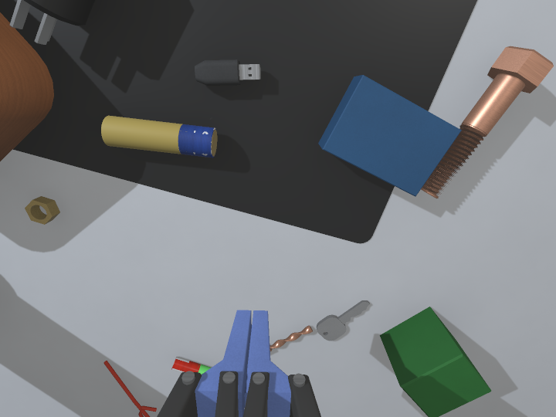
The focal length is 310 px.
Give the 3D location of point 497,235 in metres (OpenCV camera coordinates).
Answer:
(0.158, 0.019, 0.221)

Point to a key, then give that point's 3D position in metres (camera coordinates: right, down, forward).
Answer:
(339, 322), at (0.049, 0.091, 0.246)

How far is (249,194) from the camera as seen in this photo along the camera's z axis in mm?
212

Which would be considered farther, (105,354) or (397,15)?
(105,354)

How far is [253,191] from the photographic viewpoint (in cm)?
21.1

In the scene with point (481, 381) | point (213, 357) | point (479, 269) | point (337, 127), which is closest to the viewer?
point (337, 127)

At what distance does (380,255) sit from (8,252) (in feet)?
0.917

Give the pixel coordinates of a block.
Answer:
(387, 135)

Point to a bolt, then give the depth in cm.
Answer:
(490, 107), 17.2 cm

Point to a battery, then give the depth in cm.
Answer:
[159, 136], 18.1 cm

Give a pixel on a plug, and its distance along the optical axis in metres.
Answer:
(225,72), 0.174 metres

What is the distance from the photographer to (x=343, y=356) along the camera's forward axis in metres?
0.263

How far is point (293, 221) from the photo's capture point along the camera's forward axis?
0.218 meters

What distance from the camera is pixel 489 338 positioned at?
0.254 meters

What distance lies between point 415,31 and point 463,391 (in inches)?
9.20

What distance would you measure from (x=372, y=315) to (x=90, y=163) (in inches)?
9.32

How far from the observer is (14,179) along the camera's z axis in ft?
0.692

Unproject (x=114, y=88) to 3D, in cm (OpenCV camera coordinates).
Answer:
(-10.0, -7.4, 18.9)

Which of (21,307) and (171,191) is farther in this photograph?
(21,307)

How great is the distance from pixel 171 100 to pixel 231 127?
4.0 cm

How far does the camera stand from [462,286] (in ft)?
0.776

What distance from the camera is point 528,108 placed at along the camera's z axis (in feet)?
0.623
